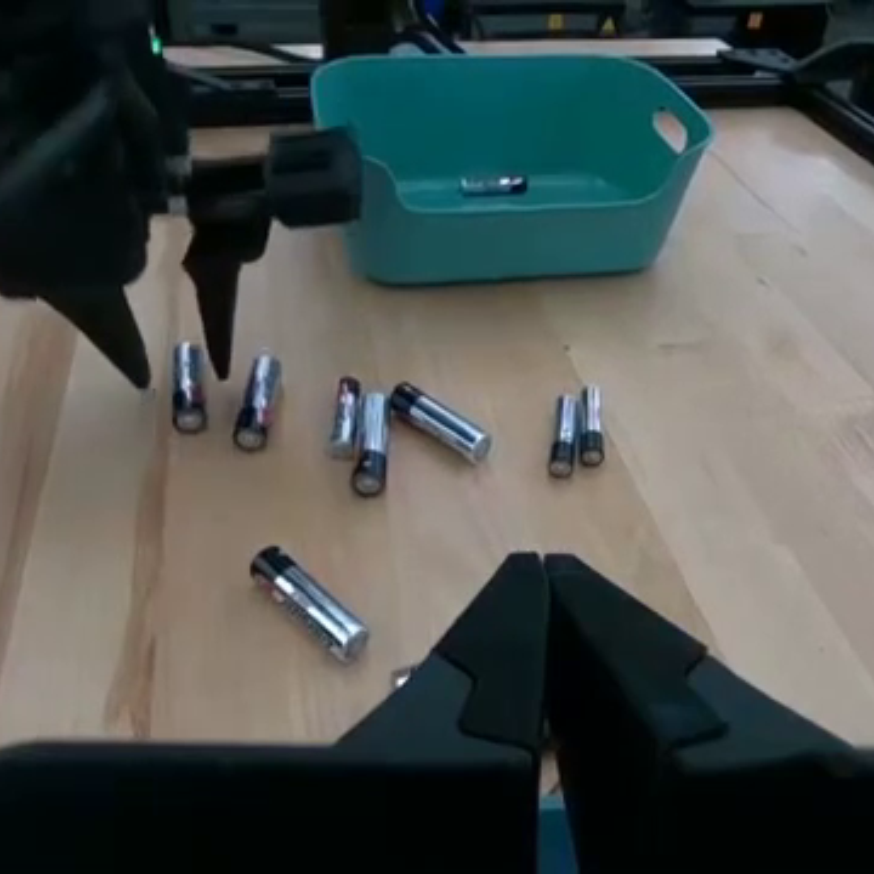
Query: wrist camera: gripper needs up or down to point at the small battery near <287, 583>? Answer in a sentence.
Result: Camera frame says down.
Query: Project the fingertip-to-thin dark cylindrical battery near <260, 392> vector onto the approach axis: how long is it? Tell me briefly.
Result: 0.231m more.
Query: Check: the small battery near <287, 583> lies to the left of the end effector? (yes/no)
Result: Yes
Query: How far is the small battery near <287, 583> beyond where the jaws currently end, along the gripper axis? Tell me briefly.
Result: Still 0.139m.
